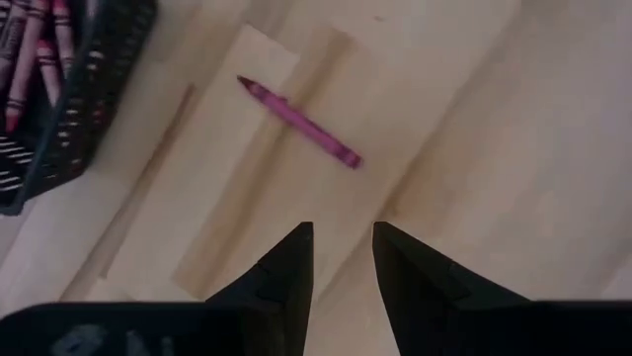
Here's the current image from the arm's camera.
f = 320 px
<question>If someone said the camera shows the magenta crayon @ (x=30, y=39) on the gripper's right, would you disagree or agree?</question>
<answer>disagree</answer>
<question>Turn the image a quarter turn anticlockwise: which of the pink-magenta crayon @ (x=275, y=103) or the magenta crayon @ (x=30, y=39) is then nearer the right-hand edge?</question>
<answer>the pink-magenta crayon</answer>
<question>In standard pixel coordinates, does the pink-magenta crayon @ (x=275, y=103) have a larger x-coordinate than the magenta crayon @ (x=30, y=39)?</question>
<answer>yes</answer>
